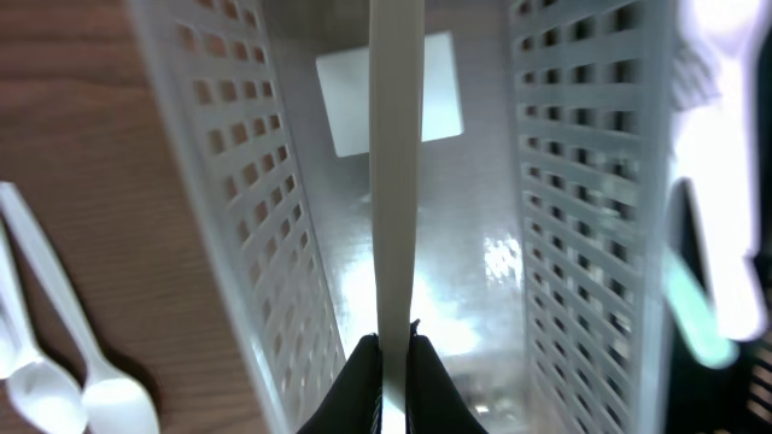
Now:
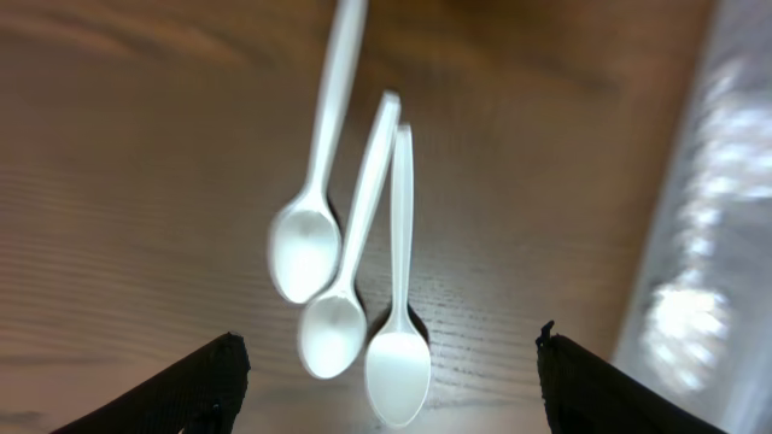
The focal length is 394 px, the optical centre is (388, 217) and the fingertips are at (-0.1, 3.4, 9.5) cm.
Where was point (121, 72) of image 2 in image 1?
out of view
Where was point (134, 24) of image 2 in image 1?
out of view
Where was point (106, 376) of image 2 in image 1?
out of view
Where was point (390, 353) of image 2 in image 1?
[100, 403]
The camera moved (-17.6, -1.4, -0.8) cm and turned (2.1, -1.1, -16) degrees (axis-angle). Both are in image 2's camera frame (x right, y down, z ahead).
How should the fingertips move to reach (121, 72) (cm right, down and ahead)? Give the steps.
Same point in image 1: out of view, so can't triangulate
Estimated depth ~ 19.6 cm
Right of the camera ~ -13.5 cm
Down from the camera ~ -7.3 cm
From the fingertips = (right, down, depth) - fingertips = (-13.5, -7.3, 19.6) - (-0.1, 3.4, 9.5) = (-13.4, -10.7, 10.1) cm
Is that point where the fingertips would close? no
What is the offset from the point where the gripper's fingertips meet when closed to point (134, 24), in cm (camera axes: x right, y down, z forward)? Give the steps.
Same point in image 1: out of view, so can't triangulate
Estimated depth ~ 19.0 cm
Right of the camera ~ -12.5 cm
Down from the camera ~ -9.5 cm
From the fingertips = (right, down, depth) - fingertips = (-12.5, -9.5, 19.0) - (-0.1, 3.4, 9.5) = (-12.4, -12.9, 9.5) cm
Is that point where the fingertips would close? no
